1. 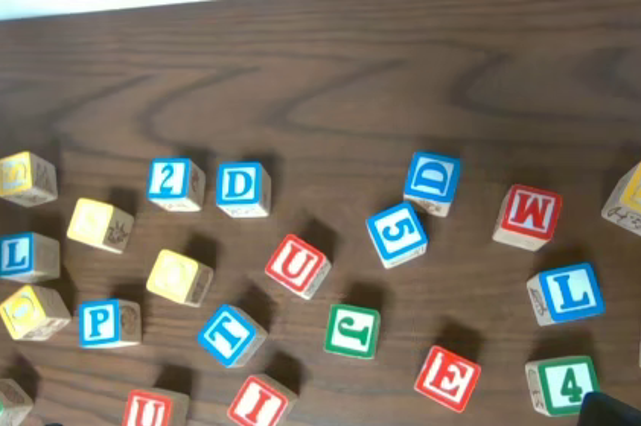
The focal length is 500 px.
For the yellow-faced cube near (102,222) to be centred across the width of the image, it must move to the right.
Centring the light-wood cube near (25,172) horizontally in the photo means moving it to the right.
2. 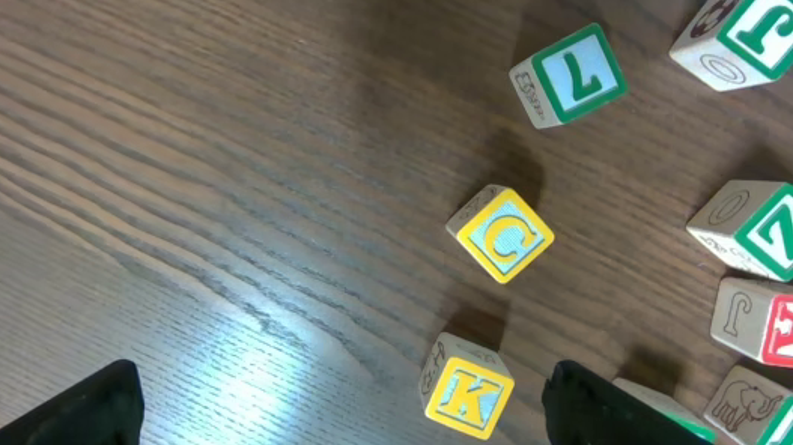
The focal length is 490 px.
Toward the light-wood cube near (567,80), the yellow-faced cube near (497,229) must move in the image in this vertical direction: up.
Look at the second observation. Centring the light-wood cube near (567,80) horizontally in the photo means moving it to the left.
